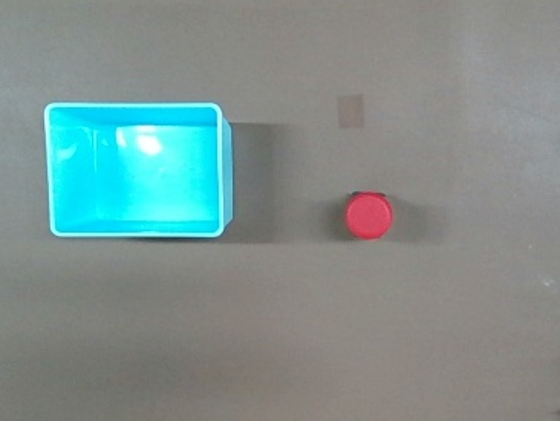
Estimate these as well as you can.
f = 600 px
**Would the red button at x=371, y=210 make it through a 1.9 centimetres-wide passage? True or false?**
false

